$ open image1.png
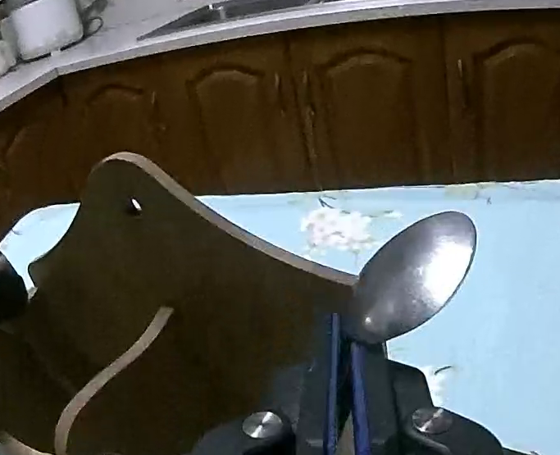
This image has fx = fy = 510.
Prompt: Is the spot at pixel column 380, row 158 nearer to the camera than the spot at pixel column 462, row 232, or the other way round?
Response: spot at pixel column 462, row 232

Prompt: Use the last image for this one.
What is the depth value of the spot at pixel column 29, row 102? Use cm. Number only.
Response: 126.5

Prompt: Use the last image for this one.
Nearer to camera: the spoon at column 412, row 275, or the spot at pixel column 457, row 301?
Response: spoon at column 412, row 275

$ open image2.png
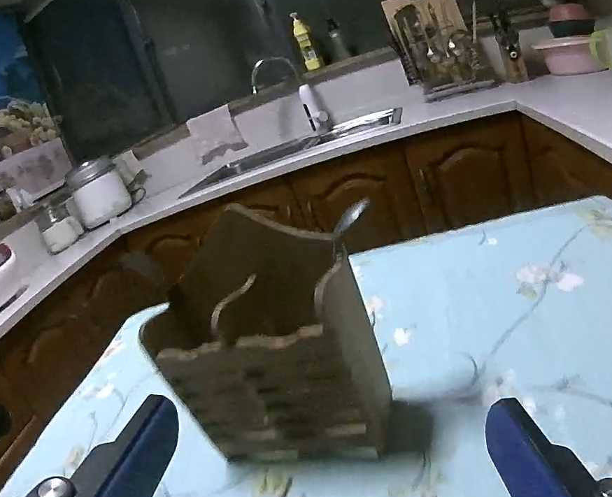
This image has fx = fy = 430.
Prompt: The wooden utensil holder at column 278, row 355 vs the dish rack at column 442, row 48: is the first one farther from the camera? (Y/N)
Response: N.

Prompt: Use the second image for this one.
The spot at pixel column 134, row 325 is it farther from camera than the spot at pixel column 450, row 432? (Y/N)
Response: Y.

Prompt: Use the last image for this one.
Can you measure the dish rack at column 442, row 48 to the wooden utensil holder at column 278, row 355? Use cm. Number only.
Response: 144.5

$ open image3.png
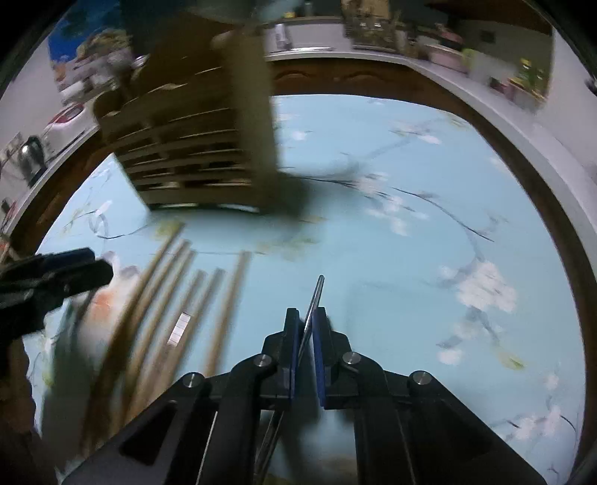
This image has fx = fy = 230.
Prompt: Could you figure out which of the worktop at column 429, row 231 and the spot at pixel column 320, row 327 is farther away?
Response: worktop at column 429, row 231

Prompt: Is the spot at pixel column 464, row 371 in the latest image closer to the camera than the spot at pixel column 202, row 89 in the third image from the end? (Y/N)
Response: Y.

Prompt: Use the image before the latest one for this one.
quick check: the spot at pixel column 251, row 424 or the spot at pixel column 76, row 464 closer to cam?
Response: spot at pixel column 251, row 424

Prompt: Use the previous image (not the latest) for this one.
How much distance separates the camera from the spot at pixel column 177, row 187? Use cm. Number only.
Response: 191.6

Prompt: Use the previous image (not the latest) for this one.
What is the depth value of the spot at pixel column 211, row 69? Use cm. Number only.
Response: 193.5

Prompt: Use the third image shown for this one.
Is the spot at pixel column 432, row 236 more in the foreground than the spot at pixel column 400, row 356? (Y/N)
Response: N.

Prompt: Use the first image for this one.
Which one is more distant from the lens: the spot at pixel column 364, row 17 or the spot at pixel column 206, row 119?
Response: spot at pixel column 206, row 119

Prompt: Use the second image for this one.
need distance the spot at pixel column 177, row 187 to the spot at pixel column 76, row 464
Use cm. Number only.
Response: 164.9

